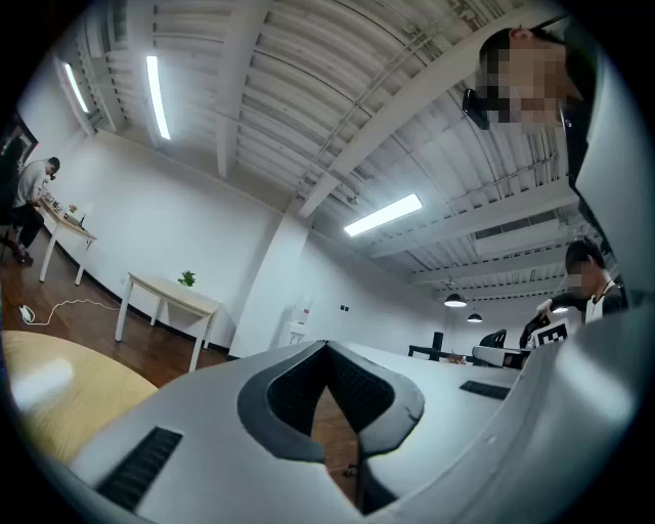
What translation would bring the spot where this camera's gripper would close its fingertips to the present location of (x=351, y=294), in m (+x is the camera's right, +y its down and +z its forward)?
(0.516, 0.630, 3.097)

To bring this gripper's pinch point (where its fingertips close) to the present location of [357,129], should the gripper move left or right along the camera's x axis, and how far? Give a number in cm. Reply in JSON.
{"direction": "right", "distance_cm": 32.3}

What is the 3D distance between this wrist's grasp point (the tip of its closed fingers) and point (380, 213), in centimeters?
180.9

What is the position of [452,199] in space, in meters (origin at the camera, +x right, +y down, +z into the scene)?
(1.724, -0.862, 1.687)

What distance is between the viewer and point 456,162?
1.238 m

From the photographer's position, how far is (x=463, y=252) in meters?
2.513

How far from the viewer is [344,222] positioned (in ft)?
10.029

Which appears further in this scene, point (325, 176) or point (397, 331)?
point (397, 331)

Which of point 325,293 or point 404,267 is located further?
point 404,267

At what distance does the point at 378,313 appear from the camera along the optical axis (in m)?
3.520

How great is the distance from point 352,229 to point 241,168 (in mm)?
2237

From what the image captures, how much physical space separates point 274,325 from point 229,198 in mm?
2245

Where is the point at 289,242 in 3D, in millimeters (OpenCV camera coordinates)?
(-626, -333, 2525)

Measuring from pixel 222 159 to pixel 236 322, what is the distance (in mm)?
2529

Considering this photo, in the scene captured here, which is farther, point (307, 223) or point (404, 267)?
point (404, 267)

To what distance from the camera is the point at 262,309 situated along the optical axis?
2203 millimetres

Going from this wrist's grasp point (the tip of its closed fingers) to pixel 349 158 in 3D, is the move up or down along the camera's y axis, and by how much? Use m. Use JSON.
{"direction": "up", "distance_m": 1.125}

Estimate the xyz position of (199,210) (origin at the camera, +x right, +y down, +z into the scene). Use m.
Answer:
(-2.046, -0.831, 2.003)

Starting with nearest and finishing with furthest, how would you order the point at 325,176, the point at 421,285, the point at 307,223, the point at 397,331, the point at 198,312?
the point at 198,312
the point at 325,176
the point at 307,223
the point at 397,331
the point at 421,285

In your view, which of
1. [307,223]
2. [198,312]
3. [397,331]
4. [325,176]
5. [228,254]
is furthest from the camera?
[397,331]

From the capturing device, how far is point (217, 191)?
7.076 feet

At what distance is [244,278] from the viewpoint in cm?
229.9

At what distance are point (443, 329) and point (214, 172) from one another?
26.882 ft

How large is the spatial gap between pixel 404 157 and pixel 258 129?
1629 millimetres

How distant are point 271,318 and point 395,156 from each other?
2785 millimetres

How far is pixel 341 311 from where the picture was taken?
304.5cm

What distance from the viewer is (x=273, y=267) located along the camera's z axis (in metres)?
2.364
